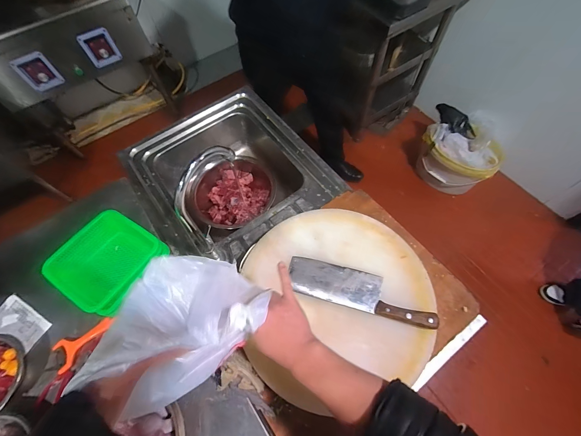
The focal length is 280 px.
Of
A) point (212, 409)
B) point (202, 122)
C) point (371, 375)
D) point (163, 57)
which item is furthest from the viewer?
point (163, 57)

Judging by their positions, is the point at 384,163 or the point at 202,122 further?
the point at 384,163

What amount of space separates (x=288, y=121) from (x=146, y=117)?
1105 mm

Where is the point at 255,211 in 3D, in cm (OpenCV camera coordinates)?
(-10.7, -1.9, 83.5)

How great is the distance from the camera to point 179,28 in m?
2.209

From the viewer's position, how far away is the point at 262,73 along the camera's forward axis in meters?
1.013

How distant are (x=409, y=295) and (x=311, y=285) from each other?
0.214m

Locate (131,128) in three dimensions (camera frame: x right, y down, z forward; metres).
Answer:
(-1.196, -0.674, 2.072)

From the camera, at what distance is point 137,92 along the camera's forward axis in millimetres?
2188

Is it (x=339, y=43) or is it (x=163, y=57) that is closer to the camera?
(x=339, y=43)

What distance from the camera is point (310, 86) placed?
5.420 feet

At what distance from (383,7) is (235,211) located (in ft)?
4.360

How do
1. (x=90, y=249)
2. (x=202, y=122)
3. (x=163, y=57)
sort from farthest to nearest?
1. (x=163, y=57)
2. (x=202, y=122)
3. (x=90, y=249)

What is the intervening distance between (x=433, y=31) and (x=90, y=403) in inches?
78.03

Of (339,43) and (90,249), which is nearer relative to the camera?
(90,249)

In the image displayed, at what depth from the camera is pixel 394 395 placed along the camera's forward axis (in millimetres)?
312

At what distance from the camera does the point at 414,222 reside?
174.5 cm

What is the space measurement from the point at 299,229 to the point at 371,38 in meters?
1.329

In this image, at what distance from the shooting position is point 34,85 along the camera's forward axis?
1381 mm

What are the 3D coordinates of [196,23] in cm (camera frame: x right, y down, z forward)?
(-76.0, -157.5, 222.9)

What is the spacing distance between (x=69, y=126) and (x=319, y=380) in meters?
2.625

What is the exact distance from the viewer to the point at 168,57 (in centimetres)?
205.8

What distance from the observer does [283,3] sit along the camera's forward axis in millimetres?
832
